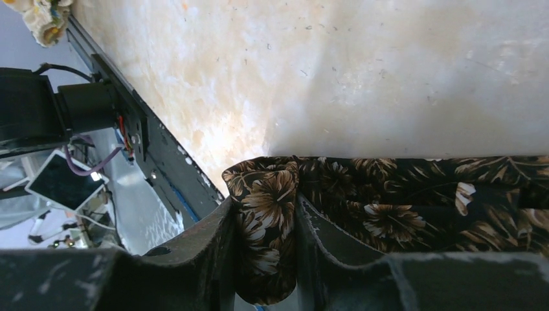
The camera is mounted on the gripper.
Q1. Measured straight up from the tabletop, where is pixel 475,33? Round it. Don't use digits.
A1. Zero inches

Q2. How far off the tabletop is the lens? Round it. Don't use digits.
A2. Four inches

